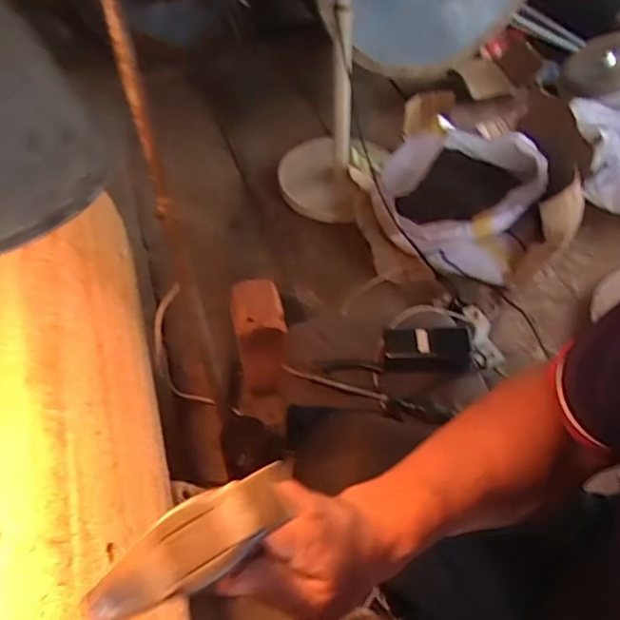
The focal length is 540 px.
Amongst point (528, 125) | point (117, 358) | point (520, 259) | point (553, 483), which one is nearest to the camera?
point (553, 483)

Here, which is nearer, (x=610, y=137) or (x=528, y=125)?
(x=610, y=137)

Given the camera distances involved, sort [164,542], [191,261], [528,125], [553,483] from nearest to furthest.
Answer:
1. [164,542]
2. [553,483]
3. [191,261]
4. [528,125]

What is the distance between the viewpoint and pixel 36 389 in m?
0.39

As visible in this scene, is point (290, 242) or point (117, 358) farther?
point (290, 242)

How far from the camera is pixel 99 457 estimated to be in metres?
0.41

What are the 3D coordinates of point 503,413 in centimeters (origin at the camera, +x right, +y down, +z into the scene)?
(14.6, 7.8, 40.8)

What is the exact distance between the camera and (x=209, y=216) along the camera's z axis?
130.7cm

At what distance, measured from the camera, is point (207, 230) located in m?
1.33

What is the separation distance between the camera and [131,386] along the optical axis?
53.2cm

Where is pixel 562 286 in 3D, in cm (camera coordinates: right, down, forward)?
(56.0, -5.2, 119.7)

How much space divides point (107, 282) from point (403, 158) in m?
0.92

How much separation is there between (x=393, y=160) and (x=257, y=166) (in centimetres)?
35.1

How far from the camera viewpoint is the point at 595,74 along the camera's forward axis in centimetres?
153.2

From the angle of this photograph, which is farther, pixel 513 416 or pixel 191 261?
pixel 191 261

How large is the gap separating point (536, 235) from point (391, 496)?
2.778 feet

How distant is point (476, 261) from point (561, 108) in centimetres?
58.3

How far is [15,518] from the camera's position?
1.066 ft

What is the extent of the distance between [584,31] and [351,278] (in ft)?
3.86

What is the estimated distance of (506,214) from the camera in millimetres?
1044

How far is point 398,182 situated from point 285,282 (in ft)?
1.40

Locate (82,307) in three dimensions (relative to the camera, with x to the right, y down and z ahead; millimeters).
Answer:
(-211, -2, 500)

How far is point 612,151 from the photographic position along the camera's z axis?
4.106 feet
